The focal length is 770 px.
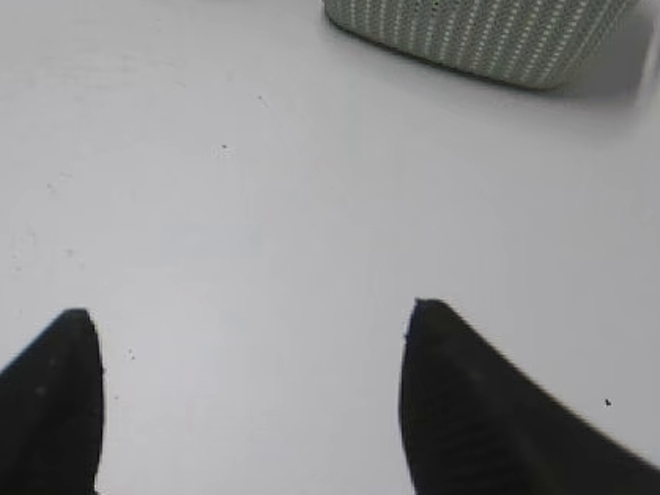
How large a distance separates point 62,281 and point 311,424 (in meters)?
0.14

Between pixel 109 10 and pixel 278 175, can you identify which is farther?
pixel 109 10

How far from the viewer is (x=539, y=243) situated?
1.379 feet

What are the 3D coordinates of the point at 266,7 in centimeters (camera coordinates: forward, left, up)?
(51.6, 4.3, 16.3)

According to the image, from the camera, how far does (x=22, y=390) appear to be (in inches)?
3.52

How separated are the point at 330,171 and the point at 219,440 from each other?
0.546 feet

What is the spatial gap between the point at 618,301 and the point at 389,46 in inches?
8.20

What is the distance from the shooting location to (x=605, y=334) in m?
0.39

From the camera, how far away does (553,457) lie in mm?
81

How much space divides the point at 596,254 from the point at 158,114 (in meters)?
0.26

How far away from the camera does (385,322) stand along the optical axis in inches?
15.05

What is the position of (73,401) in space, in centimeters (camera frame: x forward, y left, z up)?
(10.0, 3.4, -2.0)

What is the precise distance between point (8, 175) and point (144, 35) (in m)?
0.14

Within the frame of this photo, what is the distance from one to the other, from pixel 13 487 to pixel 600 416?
1.082 feet

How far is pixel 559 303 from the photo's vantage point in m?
0.40

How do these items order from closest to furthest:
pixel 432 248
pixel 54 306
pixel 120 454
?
1. pixel 120 454
2. pixel 54 306
3. pixel 432 248

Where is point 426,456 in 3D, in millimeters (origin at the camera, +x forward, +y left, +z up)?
(112, -13, -29)

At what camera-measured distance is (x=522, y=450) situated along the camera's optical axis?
0.08 meters

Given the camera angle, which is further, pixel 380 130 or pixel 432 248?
pixel 380 130

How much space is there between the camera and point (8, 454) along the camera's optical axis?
7.8 centimetres

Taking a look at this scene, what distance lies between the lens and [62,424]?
0.315ft

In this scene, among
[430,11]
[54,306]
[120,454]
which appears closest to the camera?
[120,454]

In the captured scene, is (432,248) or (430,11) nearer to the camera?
(432,248)
